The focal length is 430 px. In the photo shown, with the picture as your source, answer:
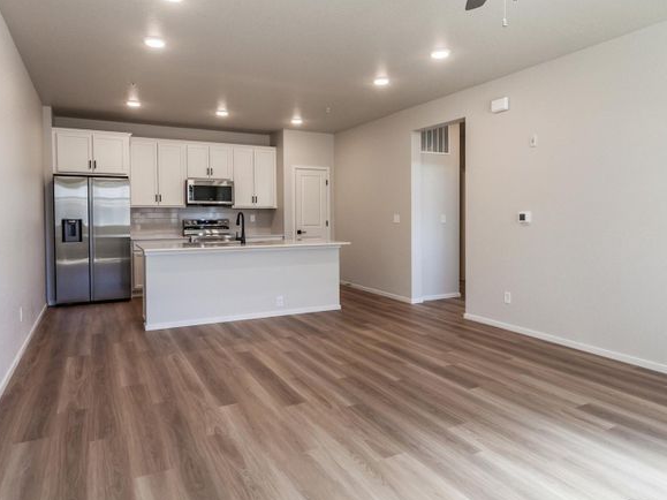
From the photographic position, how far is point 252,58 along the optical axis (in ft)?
13.3

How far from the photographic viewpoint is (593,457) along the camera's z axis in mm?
2158

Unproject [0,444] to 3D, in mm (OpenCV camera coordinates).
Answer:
(-1738, 1013, 2232)

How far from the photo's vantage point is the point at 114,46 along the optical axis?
12.3 ft

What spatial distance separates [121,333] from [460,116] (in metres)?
4.50

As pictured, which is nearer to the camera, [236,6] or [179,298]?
[236,6]

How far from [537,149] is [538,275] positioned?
124 centimetres

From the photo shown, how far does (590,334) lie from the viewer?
3.88 metres

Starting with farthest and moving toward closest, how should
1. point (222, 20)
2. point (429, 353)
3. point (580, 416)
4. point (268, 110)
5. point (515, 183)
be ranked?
point (268, 110), point (515, 183), point (429, 353), point (222, 20), point (580, 416)

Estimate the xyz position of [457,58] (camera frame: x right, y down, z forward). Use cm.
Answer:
(116, -179, 409)

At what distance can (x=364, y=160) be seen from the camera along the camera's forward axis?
23.1 feet

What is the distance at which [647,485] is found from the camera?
1933mm

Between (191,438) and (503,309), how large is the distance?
3.57m

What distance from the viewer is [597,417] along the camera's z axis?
8.51 ft

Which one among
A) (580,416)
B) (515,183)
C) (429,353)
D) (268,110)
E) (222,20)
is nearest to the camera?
(580,416)

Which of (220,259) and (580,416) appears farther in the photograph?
(220,259)

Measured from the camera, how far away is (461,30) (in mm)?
3489

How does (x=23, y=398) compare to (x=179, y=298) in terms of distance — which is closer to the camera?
(x=23, y=398)

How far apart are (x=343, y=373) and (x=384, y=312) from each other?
88.9 inches

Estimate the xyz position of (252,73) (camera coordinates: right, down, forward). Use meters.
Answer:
(-0.83, -1.83, 4.48)

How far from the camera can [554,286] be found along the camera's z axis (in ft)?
13.7

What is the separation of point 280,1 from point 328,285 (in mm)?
3461

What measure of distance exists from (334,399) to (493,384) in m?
1.16
